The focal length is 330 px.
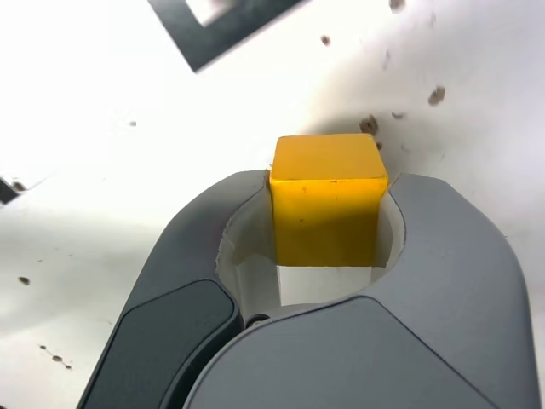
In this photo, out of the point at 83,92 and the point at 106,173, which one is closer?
the point at 83,92

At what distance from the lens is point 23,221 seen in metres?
0.260

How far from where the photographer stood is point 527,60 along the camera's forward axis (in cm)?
17.4

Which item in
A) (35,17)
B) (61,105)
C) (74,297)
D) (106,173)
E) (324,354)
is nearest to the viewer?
(324,354)

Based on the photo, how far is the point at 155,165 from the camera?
22.5 cm

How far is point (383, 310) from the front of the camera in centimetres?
6.0

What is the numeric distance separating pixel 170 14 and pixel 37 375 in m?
0.422

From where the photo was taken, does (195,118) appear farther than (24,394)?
No

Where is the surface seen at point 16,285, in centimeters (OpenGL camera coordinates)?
(-23.2, -7.3, -30.1)

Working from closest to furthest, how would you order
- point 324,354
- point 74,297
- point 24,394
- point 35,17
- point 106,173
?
point 324,354, point 35,17, point 106,173, point 74,297, point 24,394

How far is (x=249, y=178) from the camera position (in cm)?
11.3

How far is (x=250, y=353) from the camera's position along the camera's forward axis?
5.6 cm

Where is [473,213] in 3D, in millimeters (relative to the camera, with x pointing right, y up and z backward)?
(51, -2, -82)

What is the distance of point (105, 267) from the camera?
280mm

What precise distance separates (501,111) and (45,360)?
0.476m

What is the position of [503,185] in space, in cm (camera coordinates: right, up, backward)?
(15.1, 1.3, -21.2)

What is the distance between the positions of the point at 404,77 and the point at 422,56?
13 mm

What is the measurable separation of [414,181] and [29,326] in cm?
39.3

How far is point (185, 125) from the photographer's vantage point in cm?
20.8

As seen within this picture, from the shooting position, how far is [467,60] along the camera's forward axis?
0.177 m

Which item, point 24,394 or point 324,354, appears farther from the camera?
point 24,394

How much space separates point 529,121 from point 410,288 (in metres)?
0.188

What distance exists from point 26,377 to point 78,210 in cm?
27.8
